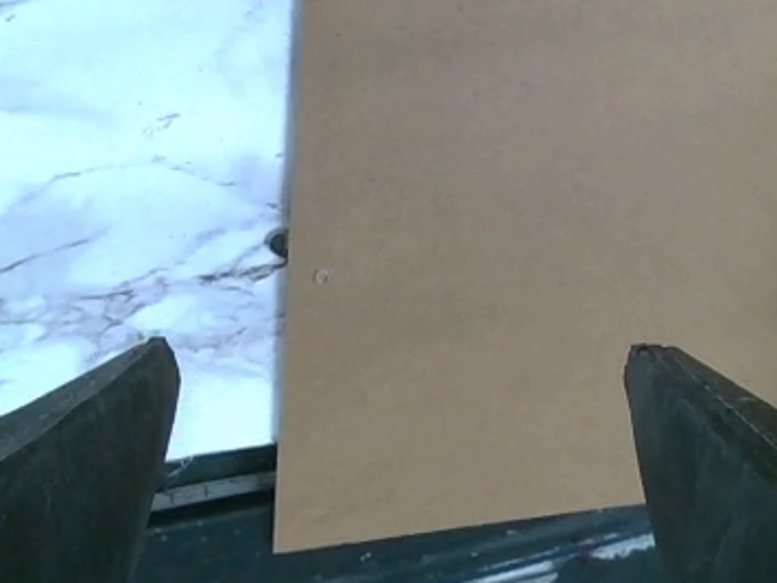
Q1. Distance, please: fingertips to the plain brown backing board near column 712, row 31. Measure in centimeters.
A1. 18.6

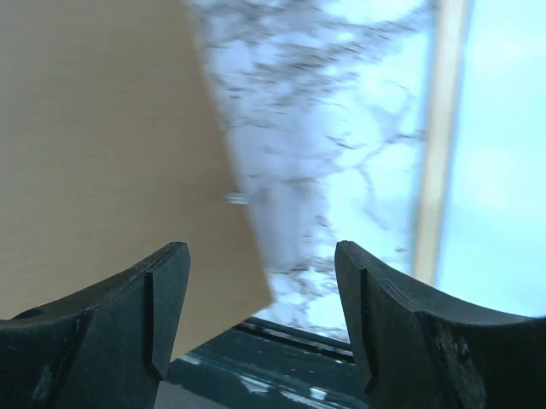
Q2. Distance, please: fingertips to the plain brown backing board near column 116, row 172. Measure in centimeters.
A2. 10.1

